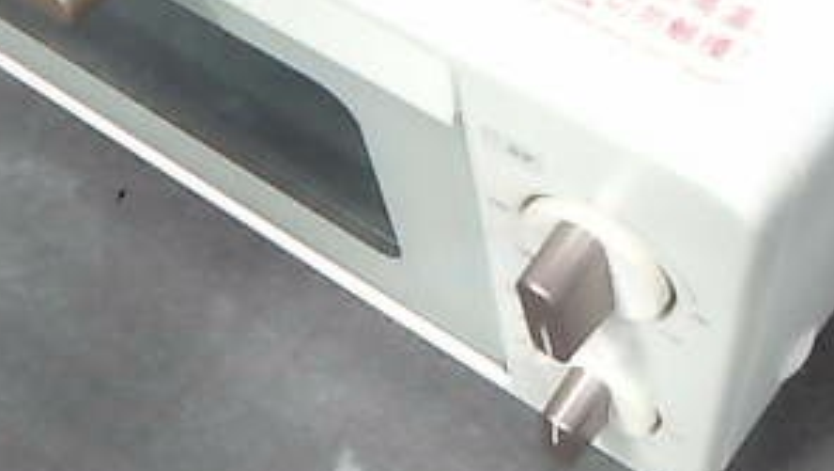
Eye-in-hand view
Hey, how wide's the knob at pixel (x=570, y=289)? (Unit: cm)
2.3cm
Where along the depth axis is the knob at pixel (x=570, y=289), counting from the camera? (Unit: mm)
251mm
